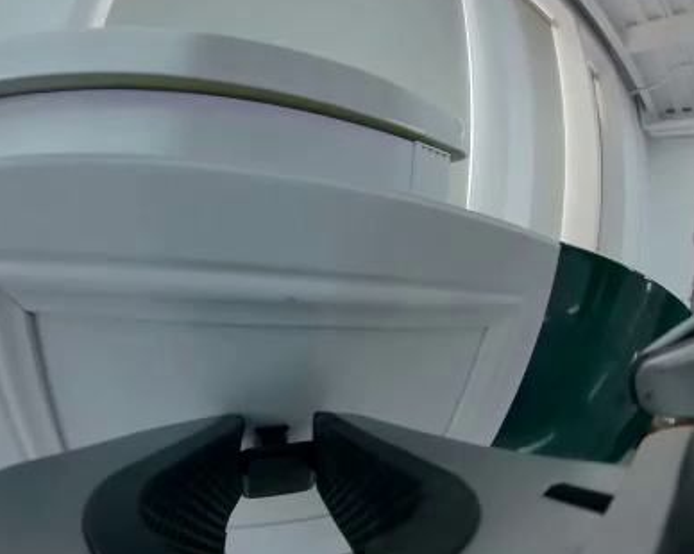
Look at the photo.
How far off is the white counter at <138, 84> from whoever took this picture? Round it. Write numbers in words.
Fourteen centimetres.
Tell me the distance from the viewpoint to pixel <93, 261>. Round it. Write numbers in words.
Six centimetres.
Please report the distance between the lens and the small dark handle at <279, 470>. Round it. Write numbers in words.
Nine centimetres.
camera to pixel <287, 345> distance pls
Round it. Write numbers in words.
Nine centimetres.
